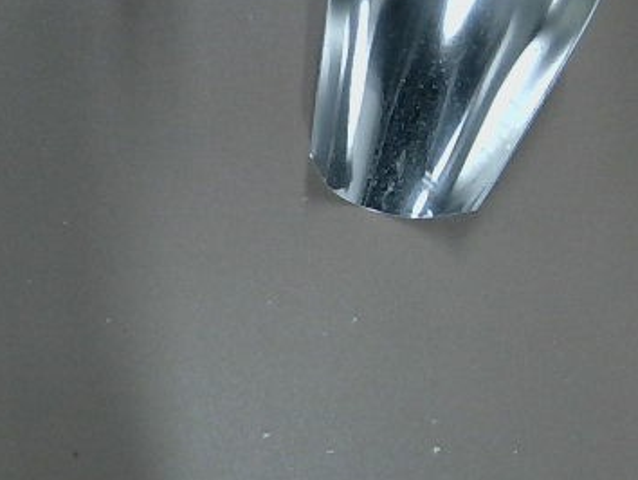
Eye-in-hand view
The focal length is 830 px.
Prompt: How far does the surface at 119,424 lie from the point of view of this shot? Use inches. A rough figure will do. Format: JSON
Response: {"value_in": 13}

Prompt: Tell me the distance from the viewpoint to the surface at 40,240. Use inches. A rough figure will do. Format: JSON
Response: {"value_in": 13}

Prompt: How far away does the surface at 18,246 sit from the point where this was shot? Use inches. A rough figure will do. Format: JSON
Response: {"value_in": 13}

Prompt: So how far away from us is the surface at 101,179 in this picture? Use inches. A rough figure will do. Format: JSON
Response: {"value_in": 13}

